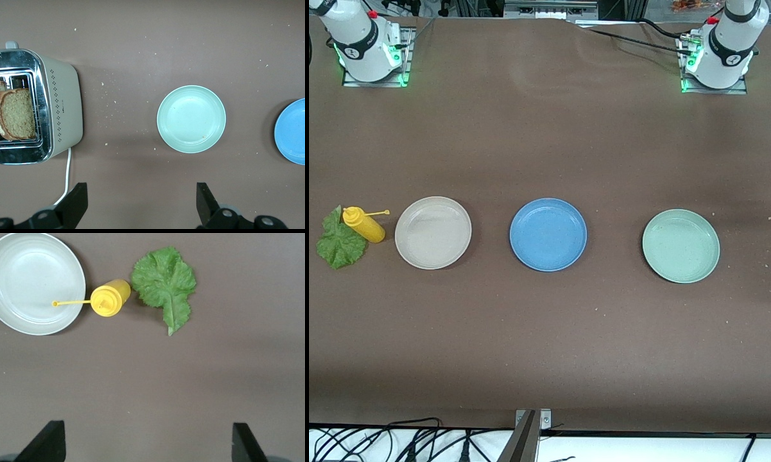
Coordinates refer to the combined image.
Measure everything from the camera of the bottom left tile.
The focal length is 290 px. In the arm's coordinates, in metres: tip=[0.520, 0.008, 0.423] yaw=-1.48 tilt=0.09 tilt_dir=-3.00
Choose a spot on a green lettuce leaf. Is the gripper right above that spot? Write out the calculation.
Green lettuce leaf: pixel (164, 282)
Going straight down, the gripper lands at: (161, 312)
Gap right in the image ≈ 0.007 m
Gap up in the image ≈ 0.061 m
Image right, in the arm's axes = (cos(yaw), sin(yaw)) = (cos(-1.48), sin(-1.48)) = (0.091, -0.996)
Image up, in the arm's axes = (-sin(yaw), cos(yaw)) = (0.996, 0.091)
Move = gap right × image right + gap up × image up = 0.007 × (0.091, -0.996) + 0.061 × (0.996, 0.091) = (0.061, -0.001) m
Goal = tip + move = (0.520, 0.008) + (0.061, -0.001) = (0.581, 0.007) m
Distance to move = √(0.061² + (-0.001)²) = 0.061 m
Lined up (within 0.02 m)? 0.061 ≥ 0.02, so no
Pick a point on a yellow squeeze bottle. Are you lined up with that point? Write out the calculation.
Yellow squeeze bottle: pixel (109, 298)
Going straight down, the gripper lands at: (161, 312)
Gap right in the image ≈ -0.073 m
Gap up in the image ≈ 0.047 m
Image right, in the arm's axes = (cos(yaw), sin(yaw)) = (cos(-1.48), sin(-1.48)) = (0.091, -0.996)
Image up, in the arm's axes = (-sin(yaw), cos(yaw)) = (0.996, 0.091)
Move = gap right × image right + gap up × image up = -0.073 × (0.091, -0.996) + 0.047 × (0.996, 0.091) = (0.040, 0.077) m
Goal = tip + move = (0.520, 0.008) + (0.040, 0.077) = (0.560, 0.085) m
Distance to move = √(0.040² + 0.077²) = 0.087 m
Lined up (within 0.02 m)? 0.087 ≥ 0.02, so no
